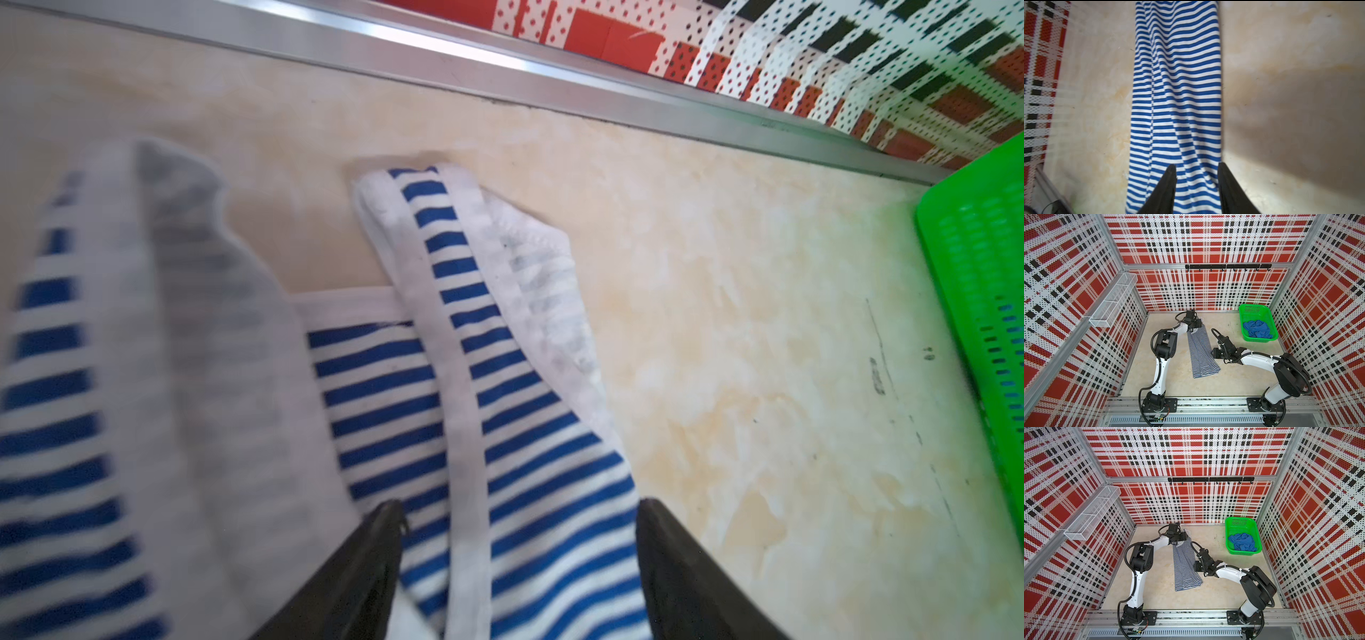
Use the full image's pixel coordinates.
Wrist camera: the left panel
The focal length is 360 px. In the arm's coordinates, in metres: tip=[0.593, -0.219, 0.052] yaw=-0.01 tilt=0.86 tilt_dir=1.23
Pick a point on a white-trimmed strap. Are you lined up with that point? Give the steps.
White-trimmed strap: at (443, 266)
Where the gripper would land if it went straight down: (478, 505)
Offset right in the picture ~ -0.018 m
Offset up in the picture ~ 0.081 m
Picture right, in the arm's axes = (cos(yaw), sin(yaw)) = (cos(-0.01), sin(-0.01)) = (1.000, -0.010)
Picture up, in the arm's axes = (-sin(yaw), cos(yaw)) = (0.010, 1.000)
Move = offset right * picture right + offset up * picture up = -0.018 * (1.000, -0.010) + 0.081 * (0.010, 1.000) = (-0.017, 0.081) m
New position = tip + move = (0.593, -0.219) + (-0.017, 0.081) = (0.576, -0.138) m
Length of the move = sqrt((-0.017)**2 + 0.081**2) = 0.083 m
Lined up (within 0.02 m)? 0.083 >= 0.02, so no
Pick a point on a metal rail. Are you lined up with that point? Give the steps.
Metal rail: at (498, 60)
Where the gripper would land if it went straight down: (478, 505)
Offset right in the picture ~ 0.006 m
Offset up in the picture ~ 0.206 m
Picture right, in the arm's axes = (cos(yaw), sin(yaw)) = (cos(-0.01), sin(-0.01)) = (1.000, -0.010)
Picture up, in the arm's axes = (-sin(yaw), cos(yaw)) = (0.010, 1.000)
Move = offset right * picture right + offset up * picture up = 0.006 * (1.000, -0.010) + 0.206 * (0.010, 1.000) = (0.008, 0.206) m
New position = tip + move = (0.593, -0.219) + (0.008, 0.206) = (0.601, -0.013) m
Length of the move = sqrt(0.008**2 + 0.206**2) = 0.206 m
Lined up (within 0.02 m)? 0.206 >= 0.02, so no
